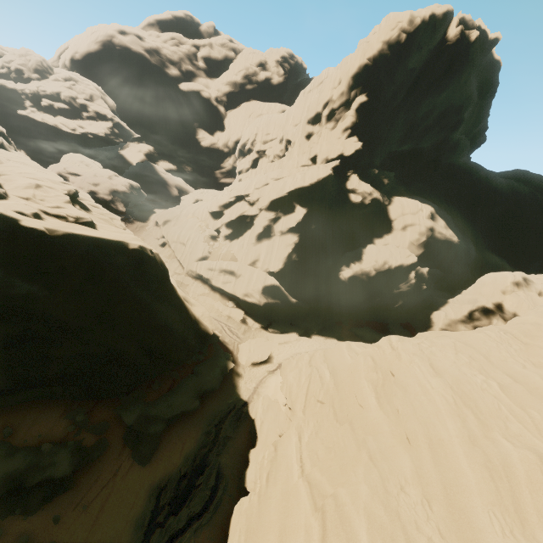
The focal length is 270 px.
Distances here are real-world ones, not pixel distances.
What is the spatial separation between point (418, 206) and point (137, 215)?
161 ft

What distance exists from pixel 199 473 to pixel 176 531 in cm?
271

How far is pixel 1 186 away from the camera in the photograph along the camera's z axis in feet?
47.4

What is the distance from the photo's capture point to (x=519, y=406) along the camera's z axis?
10.6 meters

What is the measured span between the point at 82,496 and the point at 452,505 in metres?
16.0

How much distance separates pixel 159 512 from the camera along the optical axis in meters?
14.0

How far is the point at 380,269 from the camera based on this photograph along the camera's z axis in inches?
1259

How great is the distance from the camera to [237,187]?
1633 inches

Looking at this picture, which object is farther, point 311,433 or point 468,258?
point 468,258

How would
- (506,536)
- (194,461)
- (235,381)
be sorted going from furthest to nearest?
(235,381)
(194,461)
(506,536)

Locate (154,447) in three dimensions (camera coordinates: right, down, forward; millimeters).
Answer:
(-6838, 10319, 15914)

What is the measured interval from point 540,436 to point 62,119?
84481 mm

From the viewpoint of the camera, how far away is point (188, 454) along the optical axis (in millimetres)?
16531

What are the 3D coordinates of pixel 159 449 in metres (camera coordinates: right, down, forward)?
(-6.59, 10.51, 16.05)

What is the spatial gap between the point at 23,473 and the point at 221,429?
10.1 meters

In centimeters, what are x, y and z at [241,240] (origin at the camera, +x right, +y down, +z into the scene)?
(-411, -422, 3703)

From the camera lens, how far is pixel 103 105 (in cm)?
6525

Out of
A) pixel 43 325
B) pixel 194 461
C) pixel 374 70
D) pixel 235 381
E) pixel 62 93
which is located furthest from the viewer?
pixel 62 93

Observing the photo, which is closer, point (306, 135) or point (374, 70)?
point (374, 70)

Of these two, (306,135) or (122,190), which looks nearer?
(306,135)

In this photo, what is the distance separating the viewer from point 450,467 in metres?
8.87

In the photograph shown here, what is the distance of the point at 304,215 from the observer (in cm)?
3272

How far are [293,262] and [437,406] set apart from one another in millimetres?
24088
